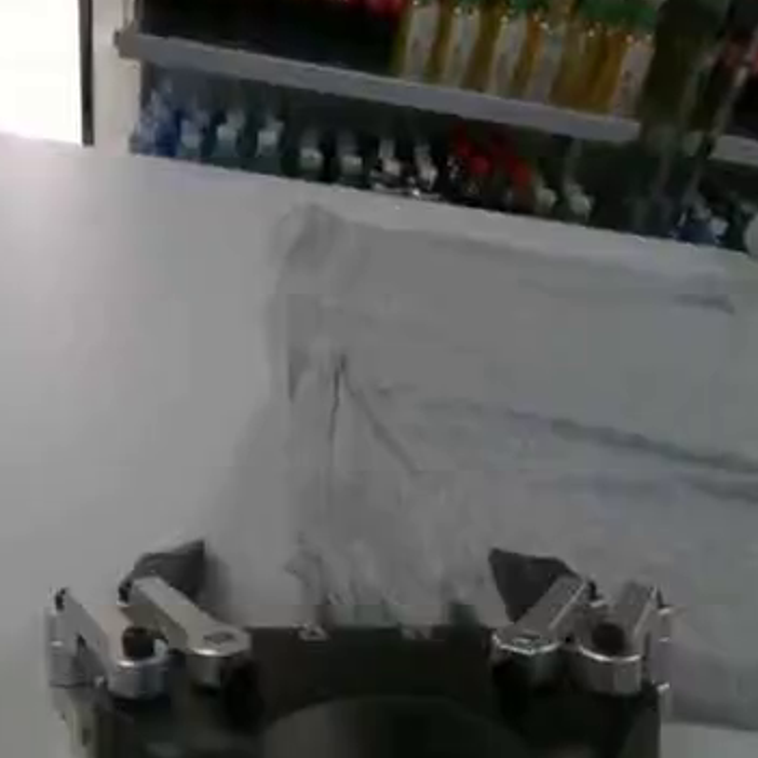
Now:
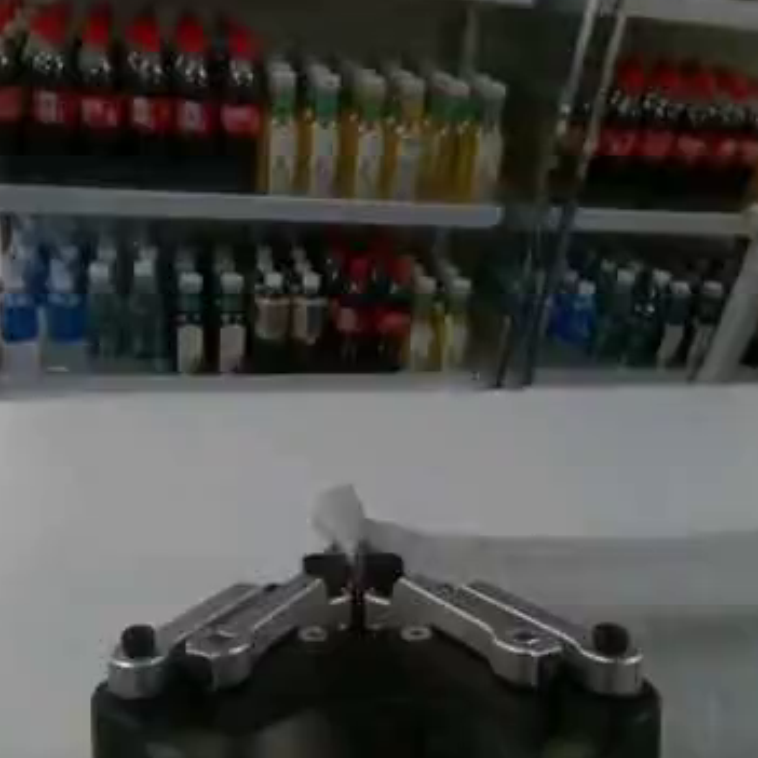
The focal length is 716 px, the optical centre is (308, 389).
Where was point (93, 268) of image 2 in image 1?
[221, 131]
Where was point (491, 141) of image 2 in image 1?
[640, 50]
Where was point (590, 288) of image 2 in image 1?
[722, 226]
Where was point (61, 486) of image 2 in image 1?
[159, 210]
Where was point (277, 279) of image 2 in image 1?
[395, 167]
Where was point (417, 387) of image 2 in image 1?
hidden
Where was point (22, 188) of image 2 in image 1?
[168, 41]
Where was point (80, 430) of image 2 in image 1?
[184, 181]
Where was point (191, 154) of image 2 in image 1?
[331, 27]
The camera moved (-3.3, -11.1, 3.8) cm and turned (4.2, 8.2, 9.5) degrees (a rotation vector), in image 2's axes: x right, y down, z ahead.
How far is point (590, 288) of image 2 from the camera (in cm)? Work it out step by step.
Match in image 1: (722, 226)
Lens distortion: small
With the camera's turn undone = (722, 226) rotated by (-4.2, -8.2, -9.5) degrees = (565, 236)
Disparity in y = 236 - 288 = -52 px
Pixels from centre = 236 - 389 = -153 px
Depth = (focal length × move down - pixels from centre × move ahead) / disparity = (716 × (-11.1) - (-153) × 3.8) / (-52) = (-7947.6 - (-581.4)) / (-52) = -7366.2 / (-52) = 141.7 cm
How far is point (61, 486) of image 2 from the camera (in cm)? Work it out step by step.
Match in image 1: (159, 210)
Lens distortion: small
With the camera's turn undone = (159, 210) rotated by (-4.2, -8.2, -9.5) degrees = (27, 294)
Disparity in y = 294 - 486 = -192 px
Pixels from centre = 294 - 389 = -95 px
Depth = (focal length × move down - pixels from centre × move ahead) / disparity = (716 × (-11.1) - (-95) × 3.8) / (-192) = (-7947.6 - (-361)) / (-192) = -7586.6 / (-192) = 39.5 cm
